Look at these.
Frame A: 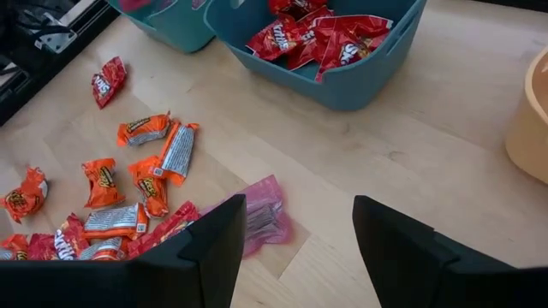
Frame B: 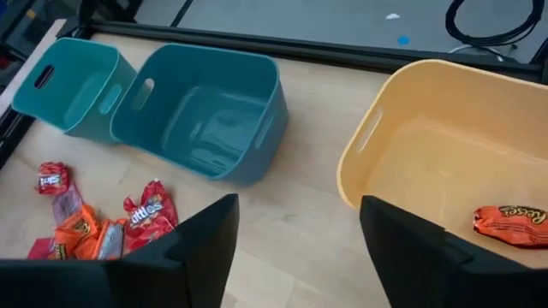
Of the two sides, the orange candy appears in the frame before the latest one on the left.
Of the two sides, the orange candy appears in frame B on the right.
